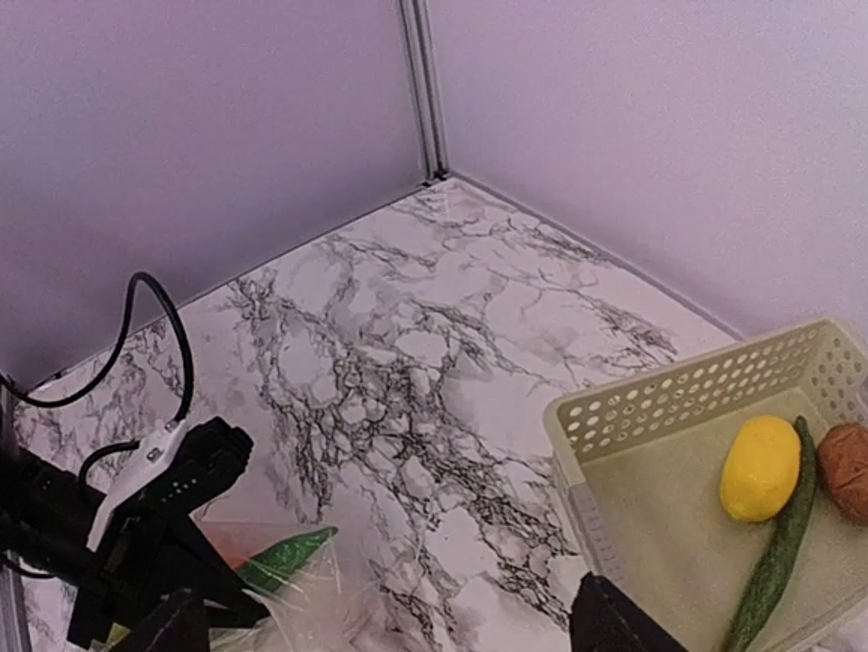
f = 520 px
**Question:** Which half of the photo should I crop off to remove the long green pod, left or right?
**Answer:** right

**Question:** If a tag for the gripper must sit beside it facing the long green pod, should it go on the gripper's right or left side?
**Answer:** right

